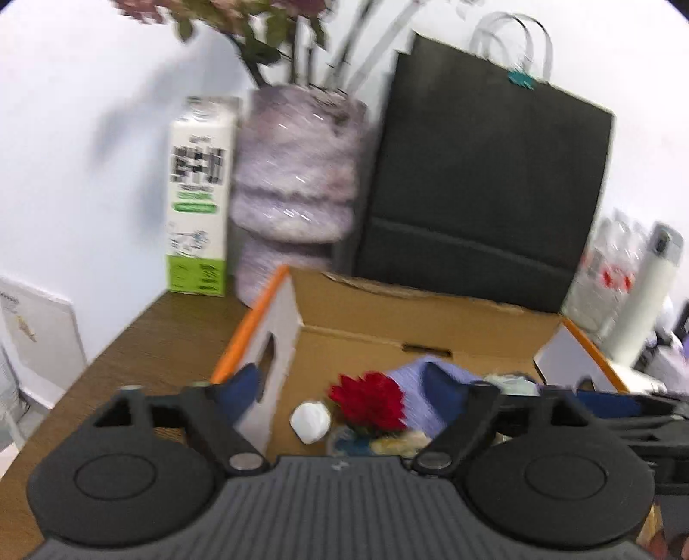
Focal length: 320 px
Input: I need to know which is nearer the camera, the brown wooden desk @ (142, 344) or the milk carton @ (198, 198). Return JSON.
Output: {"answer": "brown wooden desk"}
Input: I need to know which is nearer the camera, the lilac vase @ (297, 181) or the spot at (154, 81). Return JSON.
Output: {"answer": "lilac vase @ (297, 181)"}
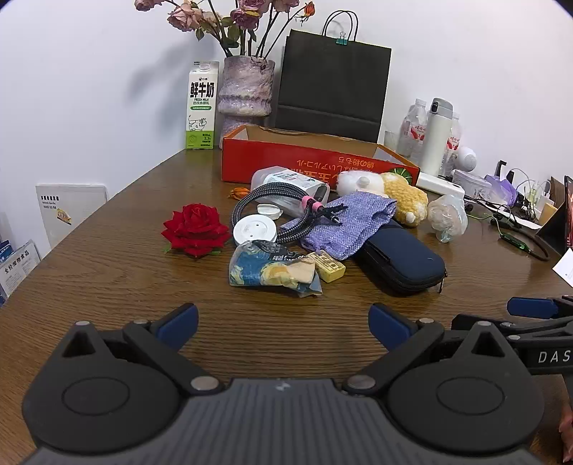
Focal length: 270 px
Input: I need to know which is nearer the camera, the open red cardboard box @ (287, 157) or the milk carton @ (202, 107). Return JSON.
Output: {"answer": "open red cardboard box"}
Input: I need to know which is nearer the camera, the blue-yellow wrapper @ (269, 272) or the black paper bag @ (333, 82). Return JSON.
Output: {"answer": "blue-yellow wrapper"}
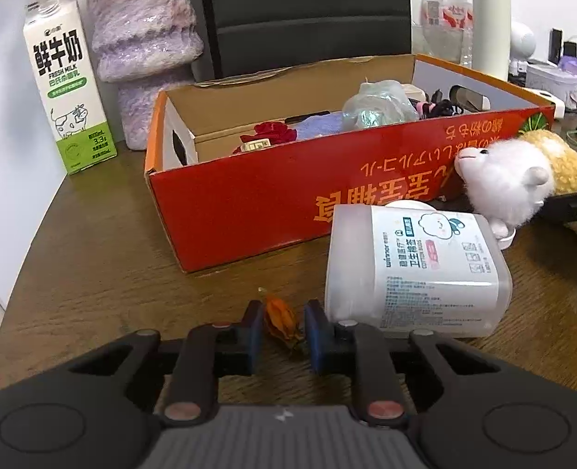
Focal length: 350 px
Input: I need to know which is nearer the camera, the purple vase @ (145, 40) or the small dried orange flower bud @ (282, 320). Return JSON.
Output: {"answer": "small dried orange flower bud"}
Input: I need to know which is nearer the camera, the spot at (298, 103) or the cotton swab jar @ (419, 272). Return JSON.
Output: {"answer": "cotton swab jar @ (419, 272)"}
